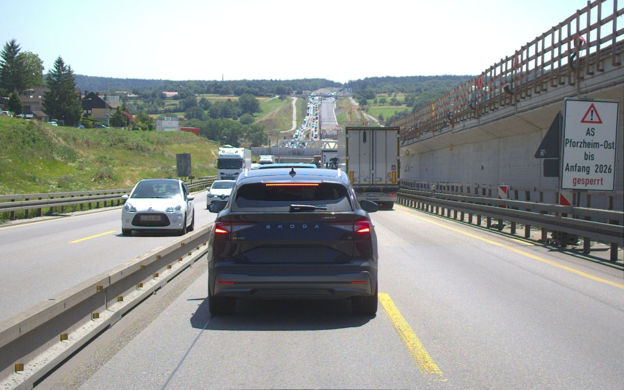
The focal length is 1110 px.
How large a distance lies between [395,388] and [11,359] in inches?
105

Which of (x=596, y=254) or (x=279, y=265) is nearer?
(x=279, y=265)

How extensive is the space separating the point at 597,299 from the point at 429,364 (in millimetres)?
5523

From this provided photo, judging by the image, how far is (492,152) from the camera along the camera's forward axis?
5842cm

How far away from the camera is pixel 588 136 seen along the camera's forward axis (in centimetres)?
2417

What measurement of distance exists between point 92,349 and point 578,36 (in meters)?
26.6

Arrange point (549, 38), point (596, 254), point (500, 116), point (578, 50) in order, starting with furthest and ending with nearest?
point (500, 116), point (549, 38), point (578, 50), point (596, 254)

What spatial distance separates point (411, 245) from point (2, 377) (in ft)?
59.7

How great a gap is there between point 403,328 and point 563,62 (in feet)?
87.3

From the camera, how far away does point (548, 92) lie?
3901 cm

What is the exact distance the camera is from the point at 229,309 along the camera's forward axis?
38.0 ft

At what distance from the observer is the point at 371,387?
8.00 m

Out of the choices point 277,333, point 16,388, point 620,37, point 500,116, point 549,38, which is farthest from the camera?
point 500,116

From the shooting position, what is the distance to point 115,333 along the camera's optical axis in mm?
10824

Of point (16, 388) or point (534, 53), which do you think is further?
point (534, 53)

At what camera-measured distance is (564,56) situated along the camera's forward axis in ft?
119

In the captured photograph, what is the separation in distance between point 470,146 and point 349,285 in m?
58.8

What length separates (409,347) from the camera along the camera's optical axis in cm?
998

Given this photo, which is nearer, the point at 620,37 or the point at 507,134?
the point at 620,37

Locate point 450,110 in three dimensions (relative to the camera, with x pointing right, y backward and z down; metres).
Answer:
(8.57, -67.72, -4.85)

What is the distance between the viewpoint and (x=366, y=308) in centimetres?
1150

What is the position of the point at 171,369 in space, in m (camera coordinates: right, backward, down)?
(-1.10, -8.88, 1.41)

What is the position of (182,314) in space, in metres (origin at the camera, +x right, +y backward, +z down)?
(-1.41, -12.30, 1.35)
